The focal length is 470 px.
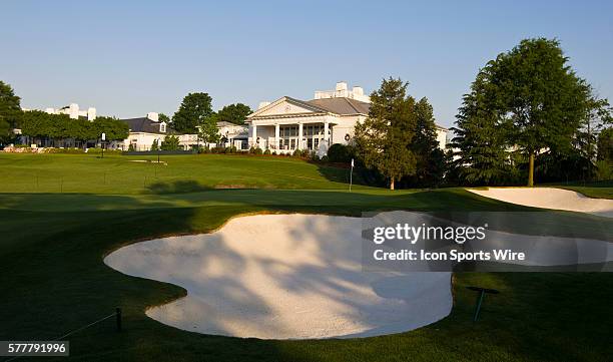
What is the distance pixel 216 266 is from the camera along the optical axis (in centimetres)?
1357

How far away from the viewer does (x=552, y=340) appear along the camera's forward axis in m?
7.06

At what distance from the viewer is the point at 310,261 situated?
593 inches

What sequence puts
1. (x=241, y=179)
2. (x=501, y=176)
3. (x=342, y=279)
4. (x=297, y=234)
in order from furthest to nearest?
(x=501, y=176) → (x=241, y=179) → (x=297, y=234) → (x=342, y=279)

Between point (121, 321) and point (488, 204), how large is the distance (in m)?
22.0

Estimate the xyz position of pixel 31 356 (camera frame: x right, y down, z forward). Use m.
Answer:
(-3.61, 2.30, 6.23)

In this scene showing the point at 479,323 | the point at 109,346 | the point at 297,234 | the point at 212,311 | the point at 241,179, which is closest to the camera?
the point at 109,346

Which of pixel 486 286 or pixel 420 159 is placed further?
pixel 420 159

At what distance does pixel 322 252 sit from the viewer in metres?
15.7

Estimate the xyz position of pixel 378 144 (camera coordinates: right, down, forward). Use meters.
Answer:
(7.40, -3.73, 49.00)

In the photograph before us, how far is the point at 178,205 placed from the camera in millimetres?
23312

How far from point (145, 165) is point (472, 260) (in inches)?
1815

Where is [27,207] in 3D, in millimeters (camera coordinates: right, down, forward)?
(-12643, 1180, 21484)

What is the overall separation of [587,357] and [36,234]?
47.0 ft

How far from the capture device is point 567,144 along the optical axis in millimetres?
45375

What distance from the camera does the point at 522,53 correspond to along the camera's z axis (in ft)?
158

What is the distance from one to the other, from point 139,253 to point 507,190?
27.9 m

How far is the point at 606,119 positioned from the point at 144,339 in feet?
204

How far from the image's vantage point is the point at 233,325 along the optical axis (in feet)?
30.0

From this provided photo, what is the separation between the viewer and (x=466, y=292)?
9922 mm

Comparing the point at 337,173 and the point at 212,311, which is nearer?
the point at 212,311

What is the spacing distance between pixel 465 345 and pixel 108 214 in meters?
15.7

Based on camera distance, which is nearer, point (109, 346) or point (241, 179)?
point (109, 346)
